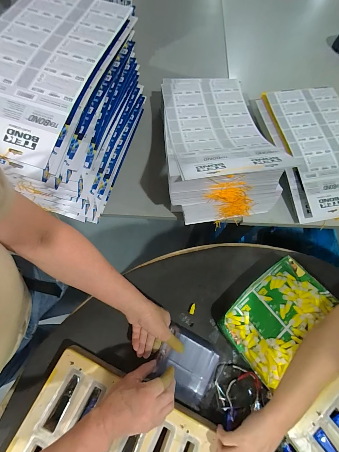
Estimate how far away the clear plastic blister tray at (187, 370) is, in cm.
44.9
